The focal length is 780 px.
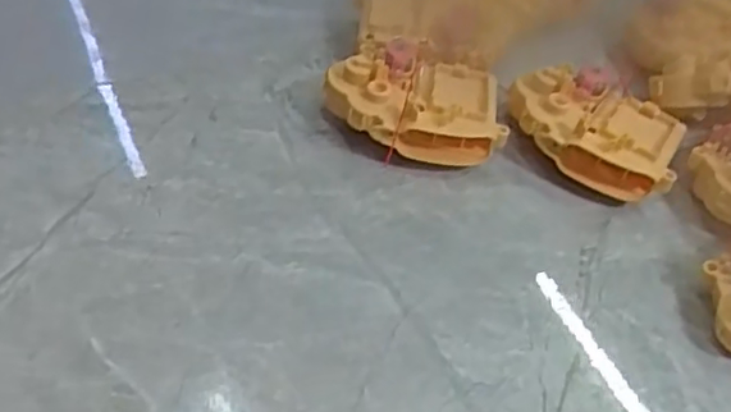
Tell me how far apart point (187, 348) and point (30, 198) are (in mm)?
126

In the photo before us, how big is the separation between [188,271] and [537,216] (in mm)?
188

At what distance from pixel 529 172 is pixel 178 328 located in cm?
21.8

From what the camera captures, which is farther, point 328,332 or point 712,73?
point 712,73

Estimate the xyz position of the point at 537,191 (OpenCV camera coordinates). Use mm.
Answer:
(97, -8, 440)

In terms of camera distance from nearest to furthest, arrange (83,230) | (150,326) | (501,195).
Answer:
(150,326) → (83,230) → (501,195)

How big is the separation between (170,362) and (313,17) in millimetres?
286

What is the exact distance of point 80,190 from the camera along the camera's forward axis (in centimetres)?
40.9

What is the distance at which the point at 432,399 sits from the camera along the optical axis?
0.35m

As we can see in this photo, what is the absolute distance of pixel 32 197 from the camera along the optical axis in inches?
15.92

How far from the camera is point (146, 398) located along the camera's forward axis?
13.15 inches

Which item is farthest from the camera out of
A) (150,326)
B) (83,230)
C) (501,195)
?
(501,195)

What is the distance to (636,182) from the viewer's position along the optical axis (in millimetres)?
432

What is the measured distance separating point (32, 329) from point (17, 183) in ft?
0.30

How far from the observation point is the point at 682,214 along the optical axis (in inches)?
17.34

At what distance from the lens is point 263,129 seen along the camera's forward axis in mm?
458

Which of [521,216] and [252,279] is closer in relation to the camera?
[252,279]

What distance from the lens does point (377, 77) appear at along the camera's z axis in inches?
17.14

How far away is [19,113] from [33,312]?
0.448ft

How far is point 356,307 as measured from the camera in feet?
1.24

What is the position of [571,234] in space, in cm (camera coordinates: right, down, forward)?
(11.2, 1.6, 42.2)

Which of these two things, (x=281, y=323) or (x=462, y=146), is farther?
(x=462, y=146)

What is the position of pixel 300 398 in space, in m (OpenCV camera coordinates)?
(-0.029, 0.085, 0.345)
